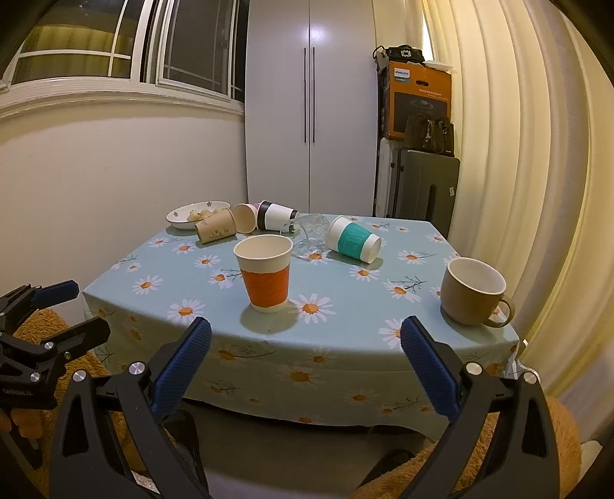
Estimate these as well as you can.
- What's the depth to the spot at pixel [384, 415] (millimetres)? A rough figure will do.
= 321
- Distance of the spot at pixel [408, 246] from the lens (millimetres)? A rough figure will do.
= 508
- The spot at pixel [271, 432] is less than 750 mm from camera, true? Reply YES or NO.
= YES.
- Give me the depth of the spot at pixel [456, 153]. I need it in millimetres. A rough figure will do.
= 1077
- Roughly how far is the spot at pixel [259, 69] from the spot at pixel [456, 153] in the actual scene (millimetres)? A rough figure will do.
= 1515
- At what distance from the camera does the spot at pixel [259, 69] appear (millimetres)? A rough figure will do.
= 1371
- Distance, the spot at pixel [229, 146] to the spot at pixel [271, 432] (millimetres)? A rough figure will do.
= 1650
